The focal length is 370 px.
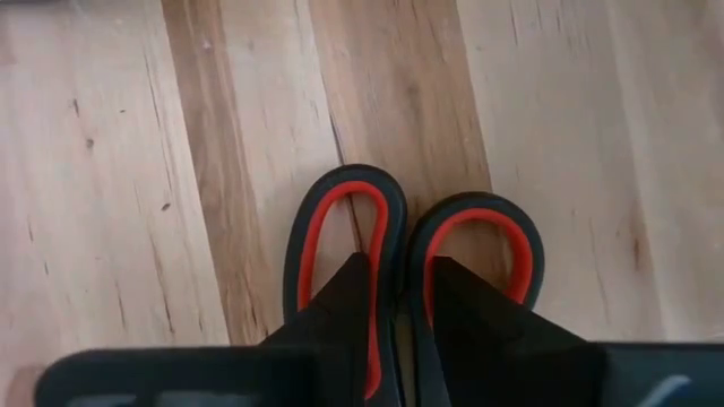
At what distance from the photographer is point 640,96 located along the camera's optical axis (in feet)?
0.30

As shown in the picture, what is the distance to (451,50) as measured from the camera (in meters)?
0.09

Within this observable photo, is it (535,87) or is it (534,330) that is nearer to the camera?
(534,330)

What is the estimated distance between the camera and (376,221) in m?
0.09

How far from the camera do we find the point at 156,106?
3.69 inches

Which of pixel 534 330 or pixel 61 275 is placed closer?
pixel 534 330

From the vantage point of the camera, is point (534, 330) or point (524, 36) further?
point (524, 36)

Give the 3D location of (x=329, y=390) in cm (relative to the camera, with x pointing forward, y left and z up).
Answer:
(4.3, 0.5, -2.2)

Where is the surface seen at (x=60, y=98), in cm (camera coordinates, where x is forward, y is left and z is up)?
(9.4, 8.0, 2.7)

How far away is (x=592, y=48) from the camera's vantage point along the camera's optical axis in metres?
0.09

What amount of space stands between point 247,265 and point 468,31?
8.2 centimetres

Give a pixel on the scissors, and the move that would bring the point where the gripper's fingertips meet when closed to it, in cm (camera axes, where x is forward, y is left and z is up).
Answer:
(413, 266), offset (-1.8, 0.0, 0.3)

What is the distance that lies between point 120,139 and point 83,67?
21 mm

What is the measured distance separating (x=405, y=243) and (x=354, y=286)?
19 millimetres

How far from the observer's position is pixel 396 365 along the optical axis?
9.4 cm

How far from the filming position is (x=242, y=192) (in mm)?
93

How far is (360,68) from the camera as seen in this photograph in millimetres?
92

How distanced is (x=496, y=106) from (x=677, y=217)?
5.5 cm
